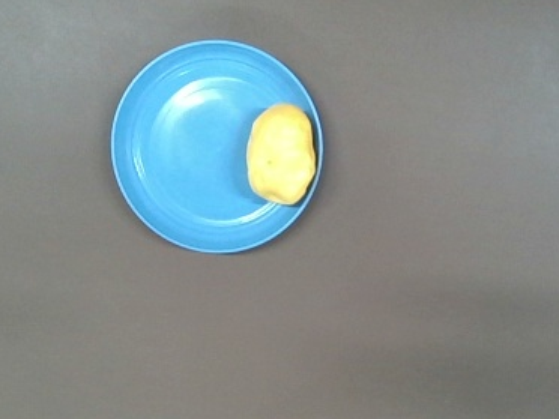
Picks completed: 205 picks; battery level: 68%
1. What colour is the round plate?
The plate is blue.
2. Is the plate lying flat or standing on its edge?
Lying flat.
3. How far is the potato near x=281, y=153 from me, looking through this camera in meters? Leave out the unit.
0.523
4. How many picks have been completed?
205 picks
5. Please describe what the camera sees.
A round blue plate sits on a plain grey-brown surface, seen from above. A lumpy yellow object, resembling a potato, rests on the right side of the plate. The rest of the surface is empty.
